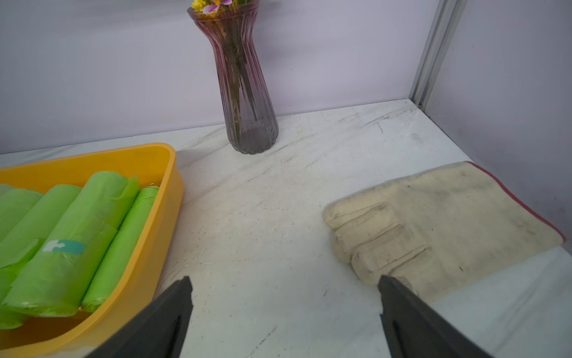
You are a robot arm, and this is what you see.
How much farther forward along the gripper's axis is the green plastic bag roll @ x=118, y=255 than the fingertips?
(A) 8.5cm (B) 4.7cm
A
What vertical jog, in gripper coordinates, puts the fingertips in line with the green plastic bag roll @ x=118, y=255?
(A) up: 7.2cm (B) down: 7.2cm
B
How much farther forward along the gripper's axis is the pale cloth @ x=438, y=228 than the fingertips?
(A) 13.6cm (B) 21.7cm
A
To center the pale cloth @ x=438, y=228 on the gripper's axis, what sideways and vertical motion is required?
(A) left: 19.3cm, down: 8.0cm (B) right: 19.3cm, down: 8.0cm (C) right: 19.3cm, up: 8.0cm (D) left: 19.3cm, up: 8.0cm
B
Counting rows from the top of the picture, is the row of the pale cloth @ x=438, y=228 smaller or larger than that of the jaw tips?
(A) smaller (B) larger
A
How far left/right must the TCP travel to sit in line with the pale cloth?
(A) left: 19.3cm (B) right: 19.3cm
B
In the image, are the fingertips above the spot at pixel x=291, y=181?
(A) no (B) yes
A
